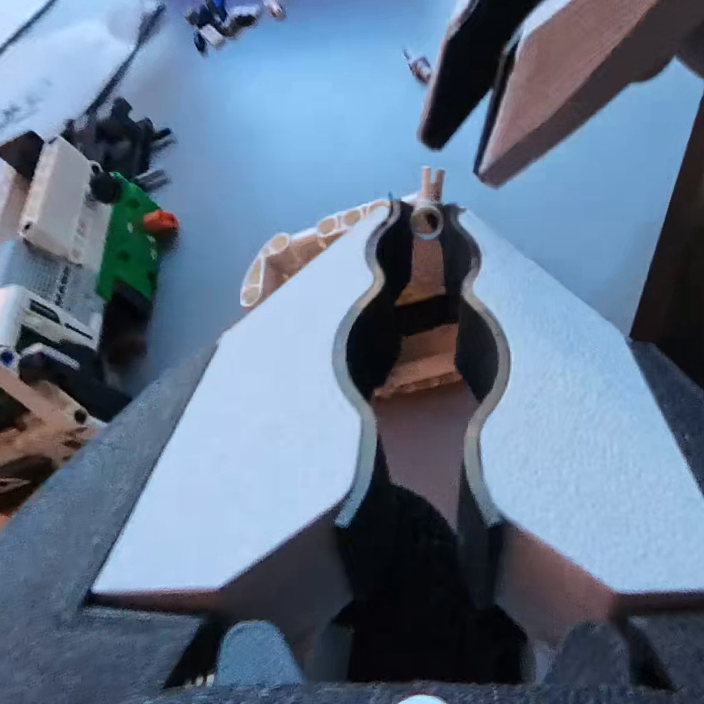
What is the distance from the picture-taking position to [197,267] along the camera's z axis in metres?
0.299

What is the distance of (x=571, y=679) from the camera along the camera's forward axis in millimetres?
58

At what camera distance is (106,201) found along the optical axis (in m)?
0.279

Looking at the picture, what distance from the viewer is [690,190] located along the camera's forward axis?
208 millimetres

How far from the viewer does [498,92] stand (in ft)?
0.372

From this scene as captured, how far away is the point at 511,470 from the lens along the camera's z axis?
77 mm

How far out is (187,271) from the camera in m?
0.300

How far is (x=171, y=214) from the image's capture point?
31.6 centimetres

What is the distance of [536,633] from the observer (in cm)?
7.7
